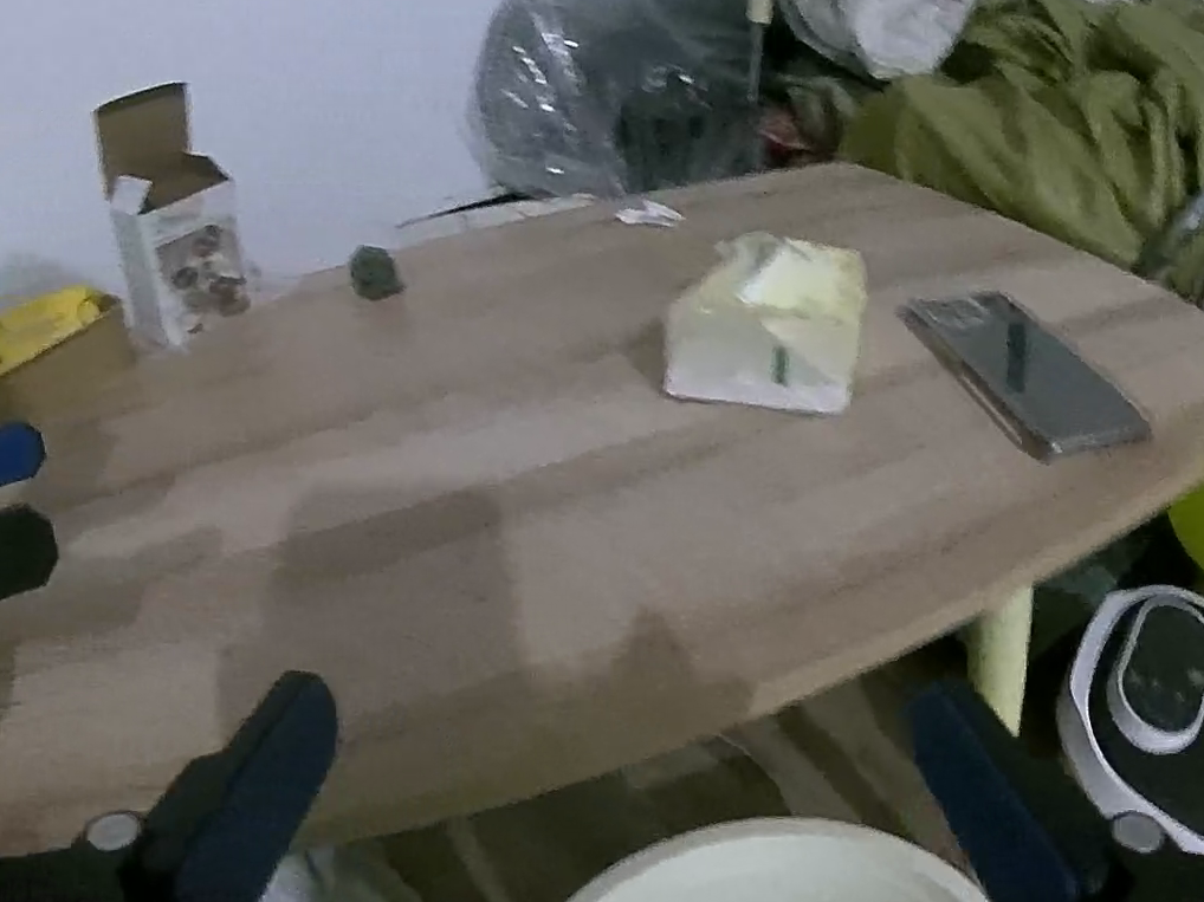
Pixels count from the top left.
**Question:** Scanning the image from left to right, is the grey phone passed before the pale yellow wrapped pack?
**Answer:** No.

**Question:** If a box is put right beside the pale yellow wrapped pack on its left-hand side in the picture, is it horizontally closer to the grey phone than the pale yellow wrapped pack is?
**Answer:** No.

